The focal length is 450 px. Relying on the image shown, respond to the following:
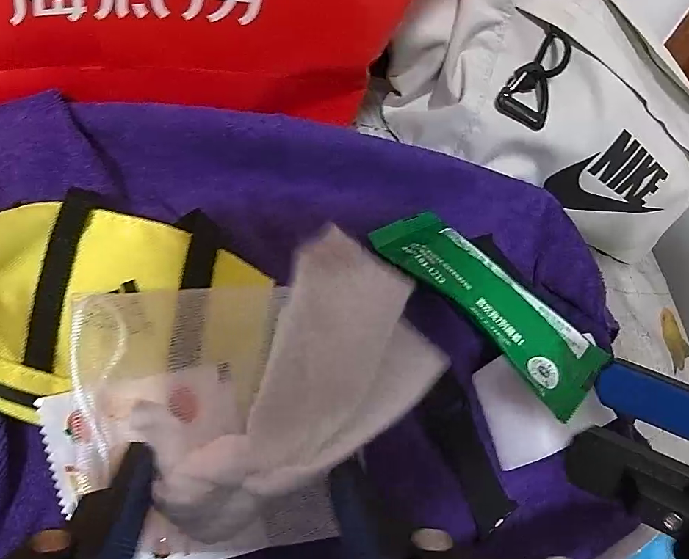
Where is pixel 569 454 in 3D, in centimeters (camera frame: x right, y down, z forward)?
(6.7, 4.6, 11.0)

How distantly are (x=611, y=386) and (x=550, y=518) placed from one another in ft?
0.266

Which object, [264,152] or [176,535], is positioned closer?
[176,535]

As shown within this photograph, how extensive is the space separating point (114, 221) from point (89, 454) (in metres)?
0.078

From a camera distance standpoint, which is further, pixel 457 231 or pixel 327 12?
pixel 457 231

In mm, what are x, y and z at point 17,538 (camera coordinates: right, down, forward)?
(-97, 79, 93)

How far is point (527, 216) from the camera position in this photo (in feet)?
0.863

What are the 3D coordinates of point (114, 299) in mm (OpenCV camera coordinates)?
(-66, 5, 118)

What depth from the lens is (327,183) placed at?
0.709 ft

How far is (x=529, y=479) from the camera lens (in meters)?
0.196

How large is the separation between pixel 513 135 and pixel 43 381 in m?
0.259

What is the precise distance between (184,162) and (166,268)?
6.1 cm

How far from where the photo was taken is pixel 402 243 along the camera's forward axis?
22.4 centimetres

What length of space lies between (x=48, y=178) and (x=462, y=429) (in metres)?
0.203

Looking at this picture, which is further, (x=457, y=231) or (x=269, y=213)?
(x=457, y=231)

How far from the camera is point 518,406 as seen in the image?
184 millimetres

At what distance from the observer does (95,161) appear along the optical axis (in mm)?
151

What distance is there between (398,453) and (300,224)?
0.360 feet

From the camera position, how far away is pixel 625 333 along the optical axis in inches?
12.32

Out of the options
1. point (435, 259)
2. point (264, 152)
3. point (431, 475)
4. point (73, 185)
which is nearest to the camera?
point (73, 185)

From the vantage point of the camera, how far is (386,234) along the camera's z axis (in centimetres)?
22.3

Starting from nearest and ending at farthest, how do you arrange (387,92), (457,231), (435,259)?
1. (435,259)
2. (457,231)
3. (387,92)

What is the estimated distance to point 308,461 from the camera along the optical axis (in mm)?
95
